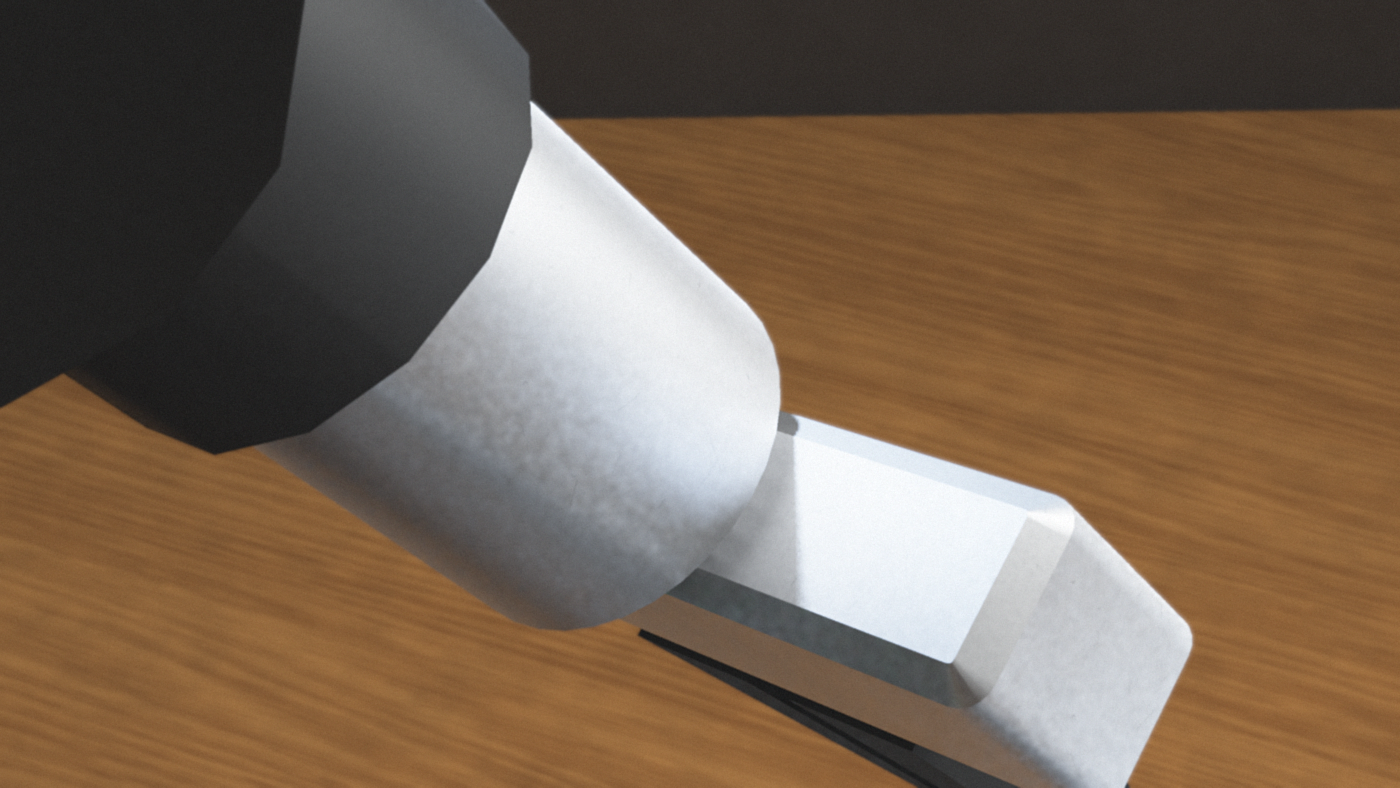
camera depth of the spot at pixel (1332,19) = 287 cm
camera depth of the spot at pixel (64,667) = 216 cm
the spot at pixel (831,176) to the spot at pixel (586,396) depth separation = 255 cm
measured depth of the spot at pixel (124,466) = 238 cm
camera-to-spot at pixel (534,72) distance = 286 cm
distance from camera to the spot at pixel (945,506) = 27 cm
